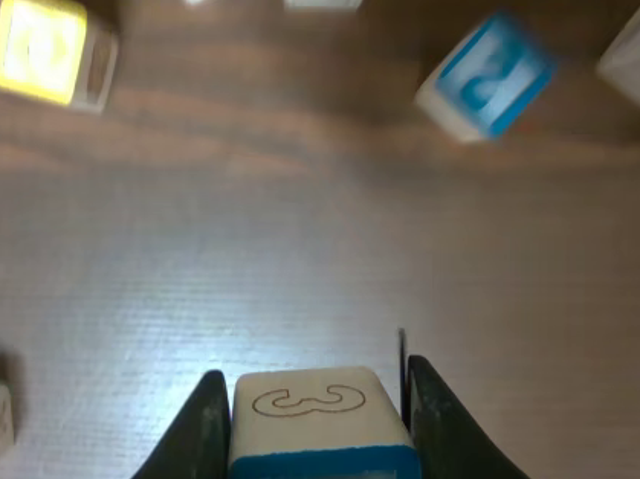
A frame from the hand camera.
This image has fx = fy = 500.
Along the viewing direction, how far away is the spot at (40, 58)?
6.4 in from the camera.
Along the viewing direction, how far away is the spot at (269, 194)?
8.0 in from the camera.
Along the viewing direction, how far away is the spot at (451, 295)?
8.4 in from the camera.
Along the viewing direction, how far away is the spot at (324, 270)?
8.2 in from the camera.
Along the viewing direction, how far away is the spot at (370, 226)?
8.1 in from the camera.
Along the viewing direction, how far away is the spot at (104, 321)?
8.3 in from the camera.
